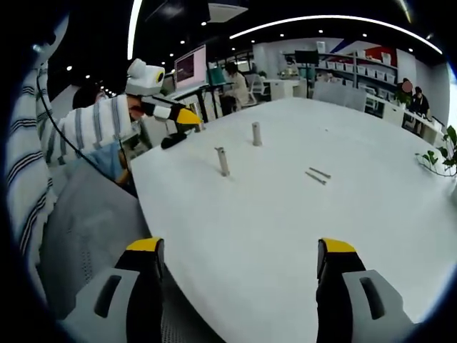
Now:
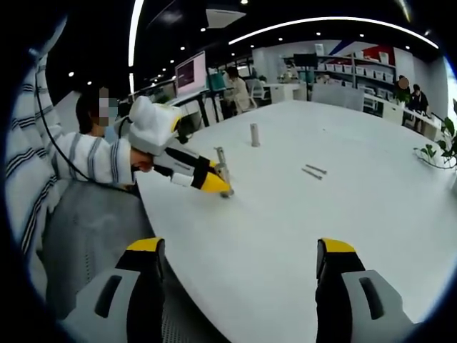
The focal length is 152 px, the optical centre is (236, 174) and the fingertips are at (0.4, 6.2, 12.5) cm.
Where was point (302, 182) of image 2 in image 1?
[304, 185]
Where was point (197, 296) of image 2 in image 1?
[196, 296]
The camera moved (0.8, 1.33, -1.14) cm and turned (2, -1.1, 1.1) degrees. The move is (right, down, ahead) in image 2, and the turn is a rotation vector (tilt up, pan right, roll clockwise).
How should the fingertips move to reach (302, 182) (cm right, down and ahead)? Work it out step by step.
In image 1: (304, 185)
Lens distortion: small
With the camera's turn undone = (304, 185) rotated by (-2, 1.1, -1.1) degrees = (308, 189)
Parallax in y = 189 − 182 = 7 px, too small to triangulate
Depth by eye ≈ 27.4 cm
Right of the camera ≈ 12.9 cm
Down from the camera ≈ 1.5 cm
From the fingertips = (right, down, depth) − fingertips = (12.9, 1.5, 27.4) − (0.4, 6.2, 12.5) = (12.5, -4.7, 14.9) cm
Between the fingers? no
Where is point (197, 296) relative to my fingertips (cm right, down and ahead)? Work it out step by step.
In image 1: (196, 296)
Lens distortion: too large to triangulate
Depth by eye ≈ 13.6 cm
Right of the camera ≈ -4.7 cm
Down from the camera ≈ 14.9 cm
From the fingertips = (right, down, depth) − fingertips = (-4.7, 14.9, 13.6) − (0.4, 6.2, 12.5) = (-5.1, 8.7, 1.1) cm
Between the fingers? no
